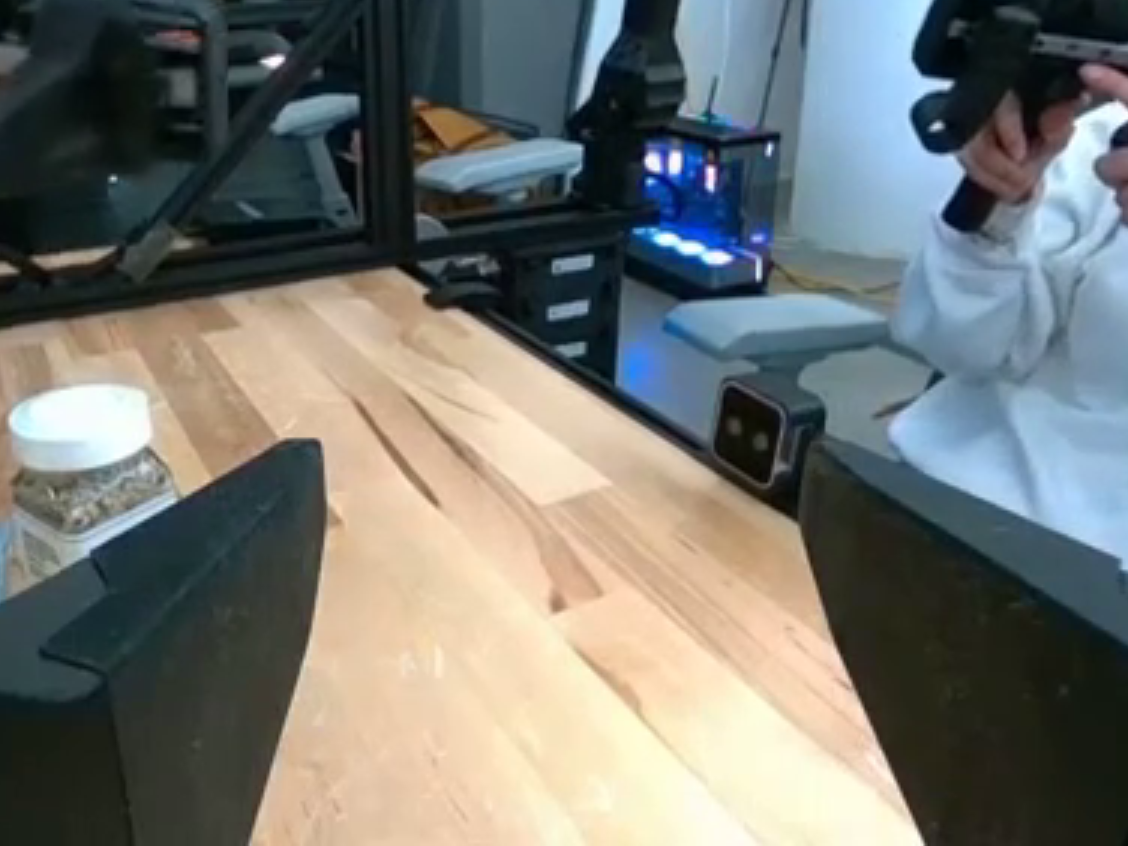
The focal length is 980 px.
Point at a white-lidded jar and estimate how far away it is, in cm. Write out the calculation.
Position in the image: (94, 484)
Endpoints: (15, 494), (155, 450)
Size in the image = sqrt((155 - 15)**2 + (494 - 450)**2) = 147 px
True size ~ 4.6 cm
Depth = focal length * true size / size in the image = 980 * 4.6 / 147 = 30.7 cm
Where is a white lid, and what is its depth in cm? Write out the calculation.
Position in the image: (79, 427)
Endpoints: (12, 438), (149, 418)
Size in the image = sqrt((149 - 12)**2 + (438 - 418)**2) = 138 px
True size ~ 4.3 cm
Depth = focal length * true size / size in the image = 980 * 4.3 / 138 = 30.5 cm
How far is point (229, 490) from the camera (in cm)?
9.0
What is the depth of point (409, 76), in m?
0.78
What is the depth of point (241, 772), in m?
0.08
